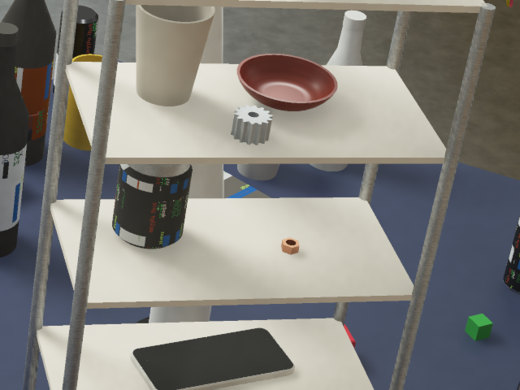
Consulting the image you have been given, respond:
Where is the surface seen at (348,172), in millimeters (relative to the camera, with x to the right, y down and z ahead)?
(126, -32, 2593)

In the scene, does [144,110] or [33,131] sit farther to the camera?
[33,131]

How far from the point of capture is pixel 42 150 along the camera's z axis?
2490 millimetres

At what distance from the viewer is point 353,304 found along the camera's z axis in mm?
2313

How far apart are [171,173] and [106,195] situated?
28.65 inches

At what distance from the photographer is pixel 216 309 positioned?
225.8cm

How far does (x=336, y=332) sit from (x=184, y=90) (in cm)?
40.1

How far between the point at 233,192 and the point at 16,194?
1.125 ft

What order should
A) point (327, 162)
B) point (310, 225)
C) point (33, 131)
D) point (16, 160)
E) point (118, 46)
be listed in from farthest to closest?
1. point (33, 131)
2. point (16, 160)
3. point (310, 225)
4. point (327, 162)
5. point (118, 46)

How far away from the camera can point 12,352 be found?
6.961 ft

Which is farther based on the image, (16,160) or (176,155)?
(16,160)

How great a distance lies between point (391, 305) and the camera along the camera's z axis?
2.324 meters

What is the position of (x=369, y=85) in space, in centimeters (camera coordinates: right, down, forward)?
(10.7, -10.7, 179.2)

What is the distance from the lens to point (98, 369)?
1853 millimetres

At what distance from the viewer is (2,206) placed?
2.241 meters

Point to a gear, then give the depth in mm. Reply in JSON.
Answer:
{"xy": [251, 124], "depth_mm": 1646}

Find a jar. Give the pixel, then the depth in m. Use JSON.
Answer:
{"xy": [151, 203], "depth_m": 1.736}

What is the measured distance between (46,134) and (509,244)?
25.83 inches

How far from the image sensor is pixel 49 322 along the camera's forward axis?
2.181 metres
